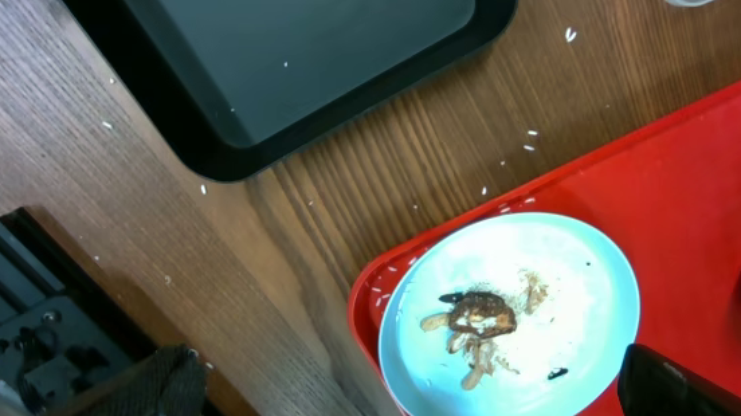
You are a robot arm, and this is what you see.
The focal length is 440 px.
- how much to nudge the hand left or right for the red tray at <722, 172>
1: left: 0.217m
2: right: 0.217m
- 2
- How far left/right, up/down and in/out from the fingertips is the light blue plate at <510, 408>?
1: right: 0.077m; up: 0.212m; forward: 0.165m
2: right: 0.077m; down: 0.212m; forward: 0.165m
3: left: 0.077m; down: 0.212m; forward: 0.165m
4: left: 0.077m; up: 0.212m; forward: 0.165m
- 2
- What advance is still needed to bring the fingertips level with the black tray at <227, 140>?
1: 0.354m
2: 0.725m
3: 0.085m
4: 0.173m
- 4
- Left/right offset of the black tray at <227, 140> with respect to the end effector?
1: right: 0.106m
2: left: 0.106m
- 2
- From the camera, how far is the red tray at <722, 172>?
1: 0.150m
2: 0.301m
- 2
